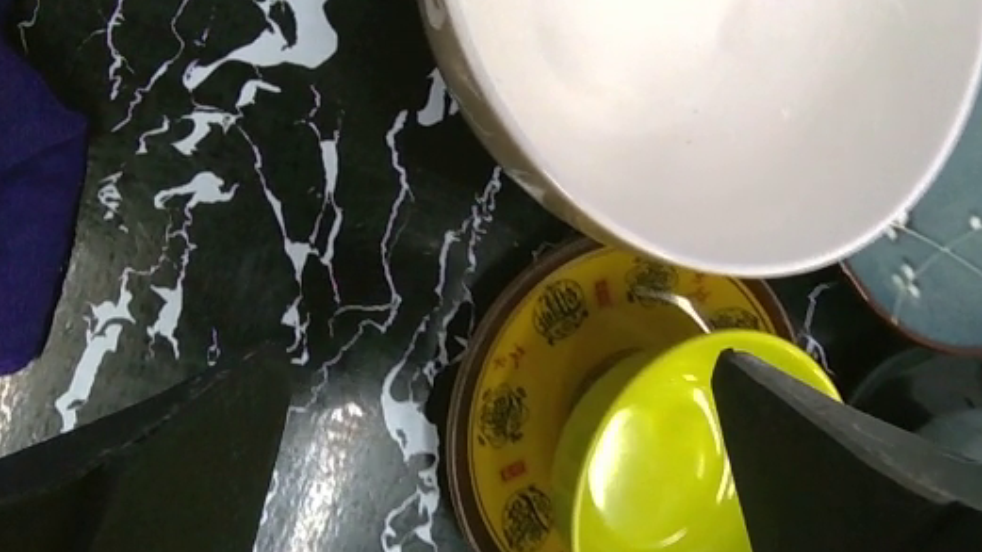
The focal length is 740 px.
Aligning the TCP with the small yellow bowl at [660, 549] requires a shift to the right.
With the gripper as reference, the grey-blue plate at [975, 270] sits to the right.
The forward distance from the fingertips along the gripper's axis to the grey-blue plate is 14.0 cm.
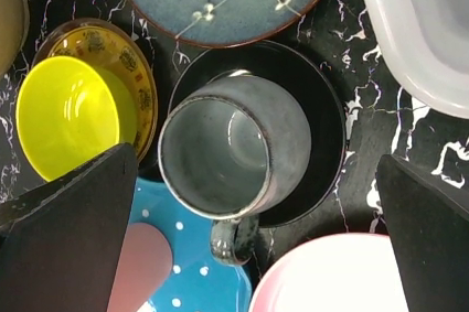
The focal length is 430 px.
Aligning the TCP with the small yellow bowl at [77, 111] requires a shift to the left.
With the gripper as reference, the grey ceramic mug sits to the left.
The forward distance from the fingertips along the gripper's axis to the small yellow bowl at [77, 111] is 17.6 cm.
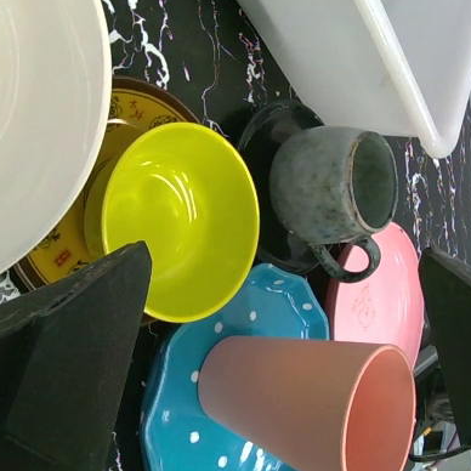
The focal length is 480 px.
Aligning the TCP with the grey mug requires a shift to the right.
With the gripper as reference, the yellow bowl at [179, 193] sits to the left.
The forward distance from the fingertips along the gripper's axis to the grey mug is 15.0 cm.
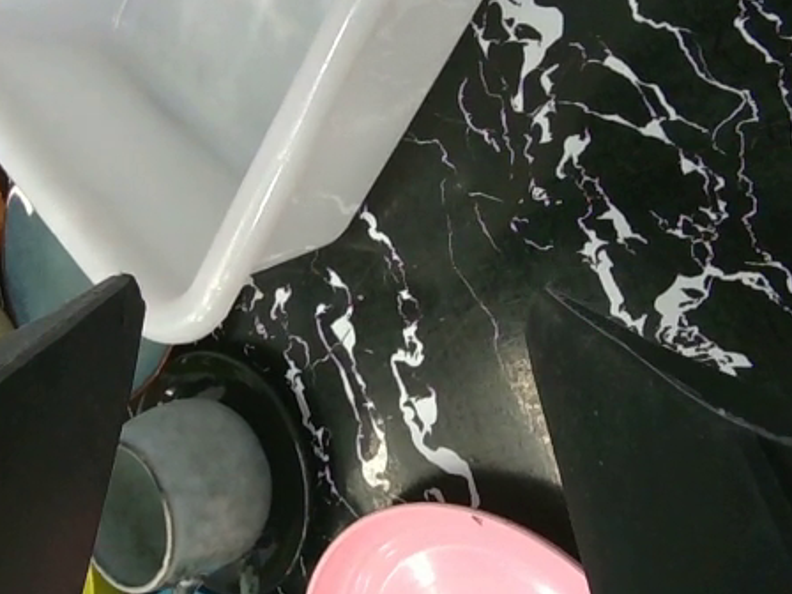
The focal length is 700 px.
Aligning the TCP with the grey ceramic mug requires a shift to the left.
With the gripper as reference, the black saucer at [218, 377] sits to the left.
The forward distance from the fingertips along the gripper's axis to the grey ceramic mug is 3.1 cm.
